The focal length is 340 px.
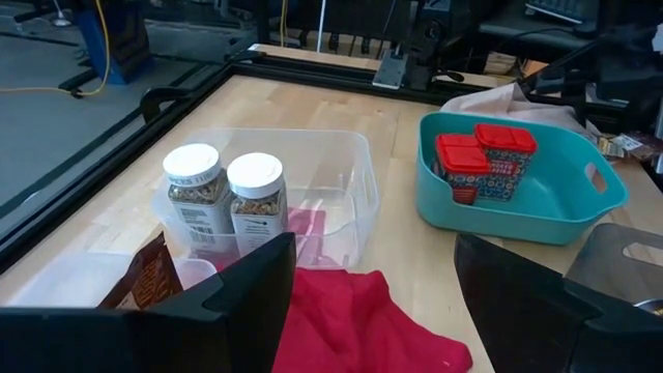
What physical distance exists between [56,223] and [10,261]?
0.052 meters

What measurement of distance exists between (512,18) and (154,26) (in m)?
3.855

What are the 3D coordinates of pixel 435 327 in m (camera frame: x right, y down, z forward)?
(0.091, 0.123, 0.299)

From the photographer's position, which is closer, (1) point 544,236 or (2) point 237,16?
(1) point 544,236

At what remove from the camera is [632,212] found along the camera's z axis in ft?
1.405

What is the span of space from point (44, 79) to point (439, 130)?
335.9cm

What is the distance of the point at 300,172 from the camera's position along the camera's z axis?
42.8 cm

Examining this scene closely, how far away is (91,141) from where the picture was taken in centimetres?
202.4

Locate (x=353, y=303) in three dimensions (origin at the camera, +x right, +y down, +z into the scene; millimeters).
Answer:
(16, 95, 283)

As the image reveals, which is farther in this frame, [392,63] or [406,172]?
[392,63]

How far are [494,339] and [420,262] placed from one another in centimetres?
27.8

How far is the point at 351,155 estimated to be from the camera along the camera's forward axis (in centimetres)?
39.6

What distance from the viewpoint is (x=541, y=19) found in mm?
873

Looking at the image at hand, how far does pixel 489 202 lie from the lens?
426 millimetres

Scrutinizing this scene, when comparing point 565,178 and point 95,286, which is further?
point 565,178

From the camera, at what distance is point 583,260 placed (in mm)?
305

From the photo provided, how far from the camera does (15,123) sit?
2131 mm

